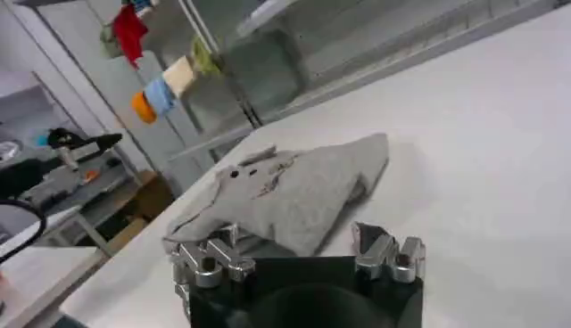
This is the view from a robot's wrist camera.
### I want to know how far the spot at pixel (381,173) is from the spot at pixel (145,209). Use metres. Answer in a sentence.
It's about 3.05 m.

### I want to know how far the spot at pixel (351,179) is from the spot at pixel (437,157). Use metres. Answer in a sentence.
It's about 0.08 m.

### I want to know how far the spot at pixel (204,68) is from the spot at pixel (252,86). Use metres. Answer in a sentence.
It's about 0.24 m.

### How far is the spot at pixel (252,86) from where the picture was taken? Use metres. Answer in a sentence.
It's 1.21 m away.

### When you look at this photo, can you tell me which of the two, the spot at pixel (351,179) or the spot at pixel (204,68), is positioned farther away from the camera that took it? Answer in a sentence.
The spot at pixel (204,68) is further away.

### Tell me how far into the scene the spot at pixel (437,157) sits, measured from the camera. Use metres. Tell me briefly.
Maybe 0.28 m.

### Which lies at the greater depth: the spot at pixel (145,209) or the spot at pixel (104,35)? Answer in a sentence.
The farther one is the spot at pixel (145,209).

